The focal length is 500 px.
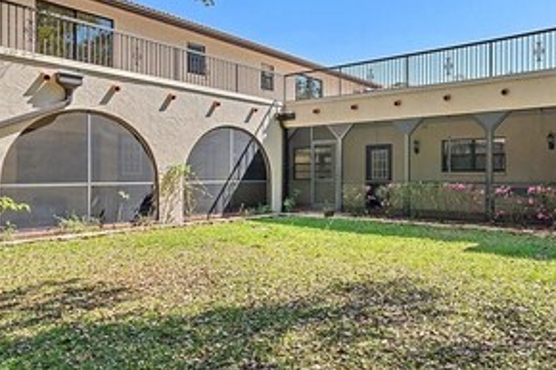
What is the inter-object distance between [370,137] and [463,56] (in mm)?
4807

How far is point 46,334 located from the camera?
504 centimetres

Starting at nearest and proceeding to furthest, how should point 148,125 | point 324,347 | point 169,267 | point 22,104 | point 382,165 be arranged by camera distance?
point 324,347, point 169,267, point 22,104, point 148,125, point 382,165

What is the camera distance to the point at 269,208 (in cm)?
1624

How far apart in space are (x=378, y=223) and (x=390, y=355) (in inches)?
344

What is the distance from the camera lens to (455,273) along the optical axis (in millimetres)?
6756

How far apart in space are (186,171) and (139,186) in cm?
132

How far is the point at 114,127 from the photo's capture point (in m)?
12.2

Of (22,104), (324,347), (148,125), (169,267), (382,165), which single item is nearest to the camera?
(324,347)

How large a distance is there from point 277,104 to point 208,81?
2.54 m

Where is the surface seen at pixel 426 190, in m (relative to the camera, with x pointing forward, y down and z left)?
(13.71, 0.14, -4.27)

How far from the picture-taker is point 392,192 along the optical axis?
14361 mm

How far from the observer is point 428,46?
13.7 meters

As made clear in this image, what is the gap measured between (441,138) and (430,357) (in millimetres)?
12672

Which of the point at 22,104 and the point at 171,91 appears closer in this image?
the point at 22,104

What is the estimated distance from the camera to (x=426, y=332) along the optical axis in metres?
4.55

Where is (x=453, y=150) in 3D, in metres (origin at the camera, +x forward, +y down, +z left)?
(15.37, -1.12, -5.70)

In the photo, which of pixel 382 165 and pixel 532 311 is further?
pixel 382 165

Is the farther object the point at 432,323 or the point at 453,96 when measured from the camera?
the point at 453,96

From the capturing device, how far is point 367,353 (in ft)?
13.6

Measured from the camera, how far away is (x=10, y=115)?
1038cm

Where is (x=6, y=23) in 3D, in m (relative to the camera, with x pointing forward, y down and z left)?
(11.44, -3.51, 5.71)

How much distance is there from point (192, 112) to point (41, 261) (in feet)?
20.7
